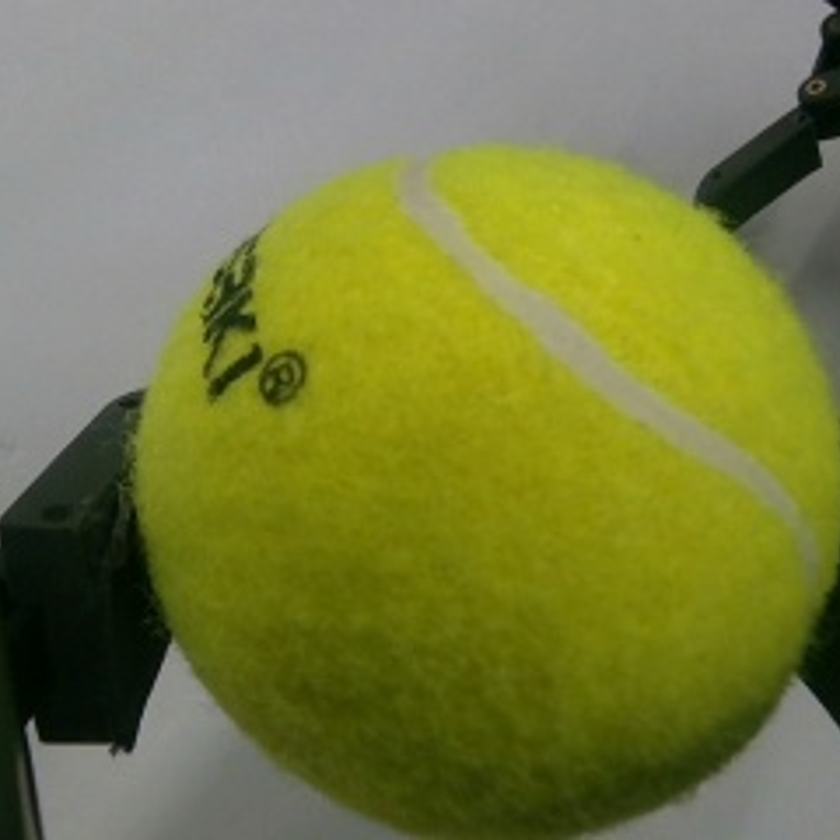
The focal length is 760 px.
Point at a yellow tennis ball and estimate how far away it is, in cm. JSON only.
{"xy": [491, 467], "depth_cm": 4.2}
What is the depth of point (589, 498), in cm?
4.2
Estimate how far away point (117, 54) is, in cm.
24.7
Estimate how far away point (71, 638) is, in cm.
7.3
